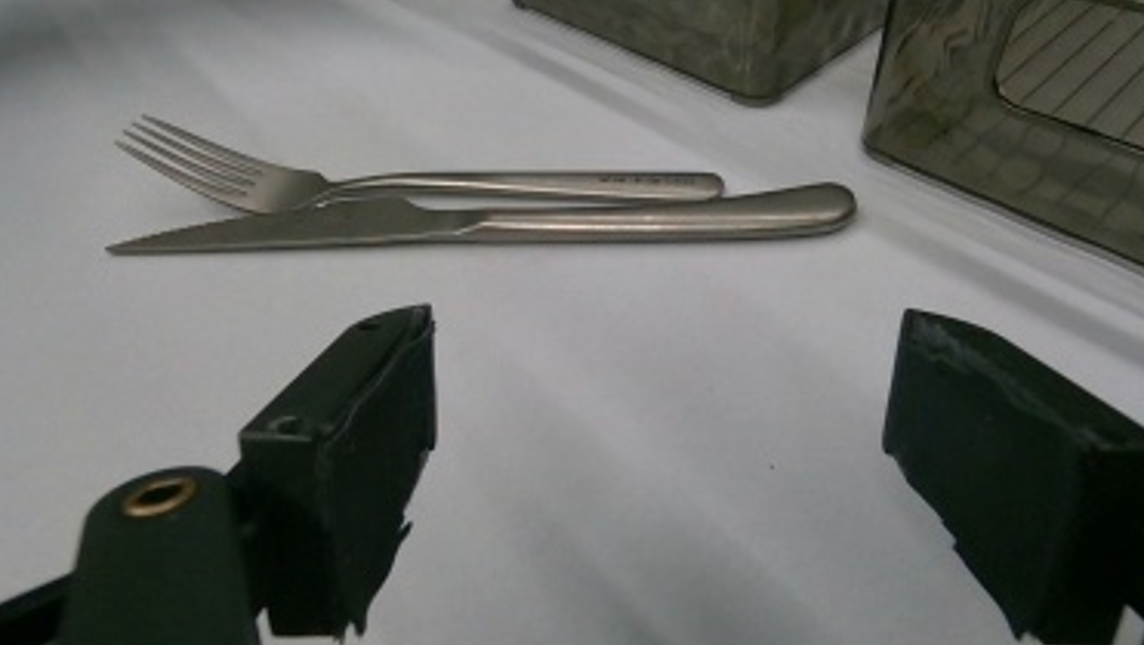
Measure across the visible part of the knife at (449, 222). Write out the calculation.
Physical size ≈ 21.3 cm
Edges: (164, 232), (854, 209)
Size in pixels = sqrt((854 - 164)^2 + (232 - 209)^2) = 690 px
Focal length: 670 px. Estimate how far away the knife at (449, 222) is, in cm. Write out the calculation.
Depth = focal length * physical size / size in pixels = 670 * 21.3 / 690 = 20.7 cm
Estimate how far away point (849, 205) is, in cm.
18.7
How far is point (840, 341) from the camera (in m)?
0.161
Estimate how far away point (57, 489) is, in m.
0.156
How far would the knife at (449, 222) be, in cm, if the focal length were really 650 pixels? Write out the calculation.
Depth = focal length * physical size / size in pixels = 650 * 21.3 / 690 = 20.1 cm
